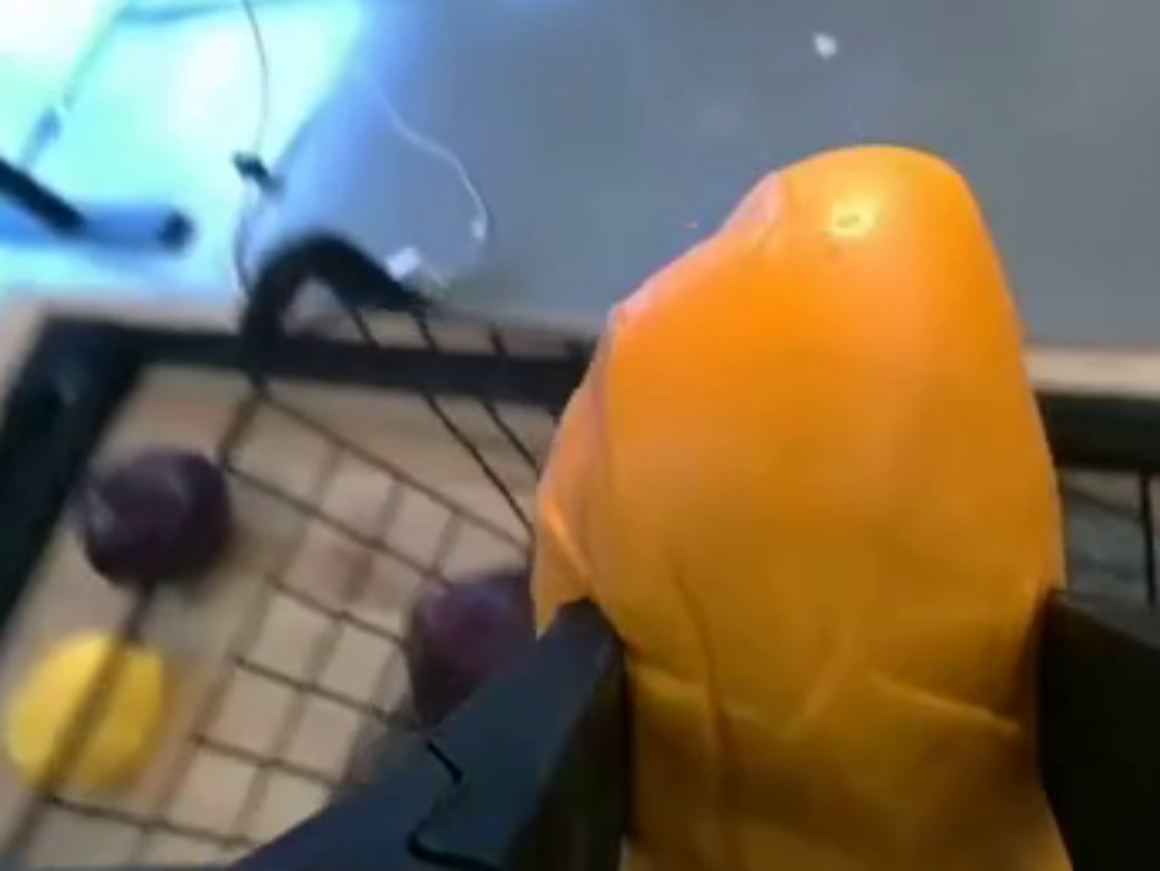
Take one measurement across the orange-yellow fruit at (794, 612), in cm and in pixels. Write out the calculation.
Physical size ≈ 3.9 cm
Edges: (610, 625), (1052, 595)
Apparent size = sqrt((1052 - 610)^2 + (625 - 595)^2) = 443 px
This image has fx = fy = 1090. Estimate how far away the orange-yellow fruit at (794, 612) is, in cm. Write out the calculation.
Depth = focal length * physical size / apparent size = 1090 * 3.9 / 443 = 9.6 cm
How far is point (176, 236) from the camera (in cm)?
227.5
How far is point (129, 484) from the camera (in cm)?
46.7
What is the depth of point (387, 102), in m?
2.19
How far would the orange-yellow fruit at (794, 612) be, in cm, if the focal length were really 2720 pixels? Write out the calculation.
Depth = focal length * physical size / apparent size = 2720 * 3.9 / 443 = 23.9 cm
